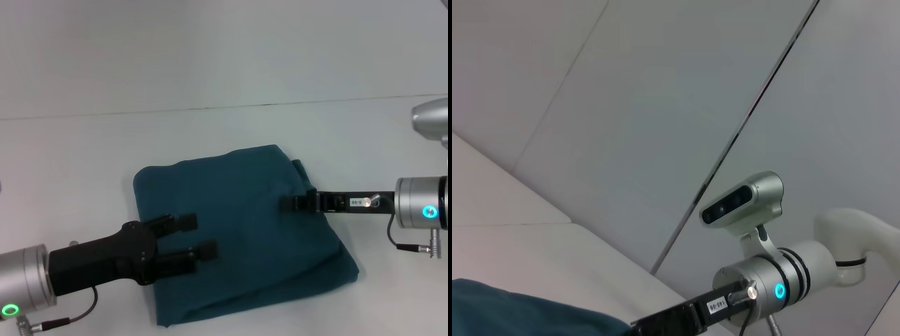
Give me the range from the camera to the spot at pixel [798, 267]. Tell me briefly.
Looks like 47.0 cm.
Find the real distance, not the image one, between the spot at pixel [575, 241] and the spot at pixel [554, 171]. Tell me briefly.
21.1 cm or so.
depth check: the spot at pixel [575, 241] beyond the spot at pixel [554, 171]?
Nope.
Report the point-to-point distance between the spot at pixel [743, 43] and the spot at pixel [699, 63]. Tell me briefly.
They're about 9.1 cm apart.
